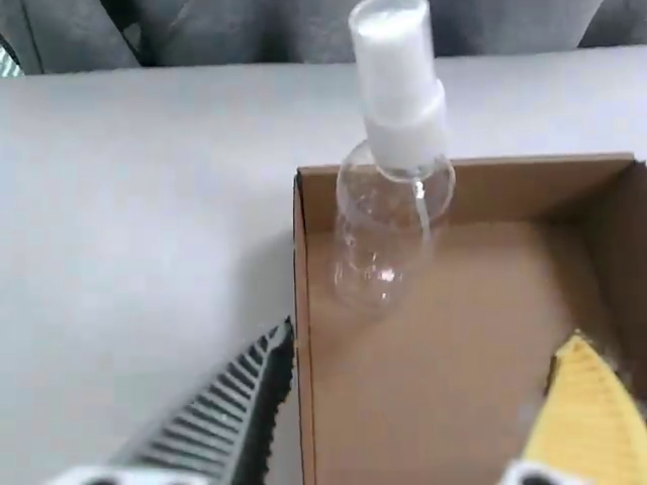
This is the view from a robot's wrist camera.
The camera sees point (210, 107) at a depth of 279 millimetres.
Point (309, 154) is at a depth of 262 millimetres.
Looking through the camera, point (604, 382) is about 91 millimetres away.
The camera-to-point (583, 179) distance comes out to 213 millimetres.
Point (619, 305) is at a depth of 215 millimetres.
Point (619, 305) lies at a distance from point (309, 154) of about 174 millimetres.
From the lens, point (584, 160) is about 203 millimetres away.
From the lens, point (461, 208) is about 231 millimetres away.
